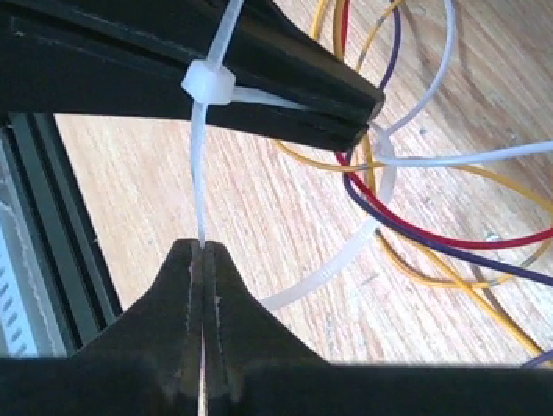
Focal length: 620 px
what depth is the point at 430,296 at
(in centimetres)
Approximately 19.8 centimetres.
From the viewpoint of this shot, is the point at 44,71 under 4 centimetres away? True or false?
False.
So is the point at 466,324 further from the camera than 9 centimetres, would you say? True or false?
True.
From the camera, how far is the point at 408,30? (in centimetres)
The point at 408,30 sits about 19.8 centimetres away.
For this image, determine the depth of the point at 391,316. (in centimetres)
20.8 centimetres or so.
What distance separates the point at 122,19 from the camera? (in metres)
0.105 metres, roughly.
